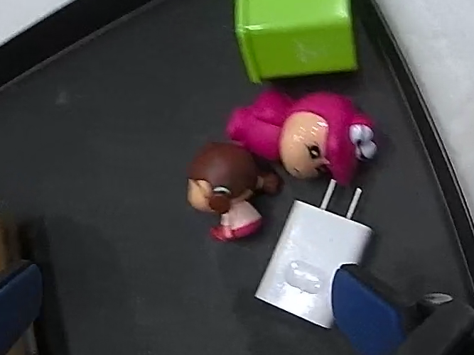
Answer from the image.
(1) Treated as a south-up map, would the pink figurine located at (317, 133) lie to the south of the white charger plug?
Solution: Yes
(2) With the origin at the brown-haired figurine located at (226, 175) and x increasing to the right in the image, is the white charger plug's x coordinate negative or positive?
Solution: Positive
(3) If a robot sorting these two by position mixed up its rule and ordered them right-to-left instead of left-to-right, which comes first, the pink figurine located at (317, 133) or the brown-haired figurine located at (226, 175)?
Solution: The pink figurine
(4) Which side of the white charger plug would you tap to send it away from the middle of the picture, left or right?
Solution: Left
